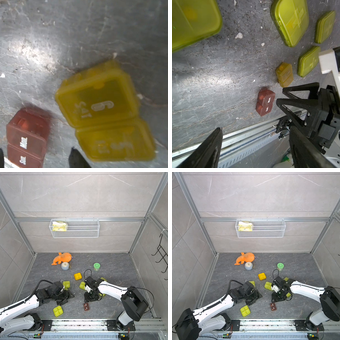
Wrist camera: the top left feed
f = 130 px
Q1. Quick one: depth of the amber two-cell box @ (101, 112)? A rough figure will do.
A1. 9 cm

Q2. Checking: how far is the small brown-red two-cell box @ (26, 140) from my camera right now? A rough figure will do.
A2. 11 cm

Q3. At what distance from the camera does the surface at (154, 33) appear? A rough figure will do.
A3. 9 cm

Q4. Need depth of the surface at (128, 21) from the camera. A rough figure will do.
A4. 8 cm

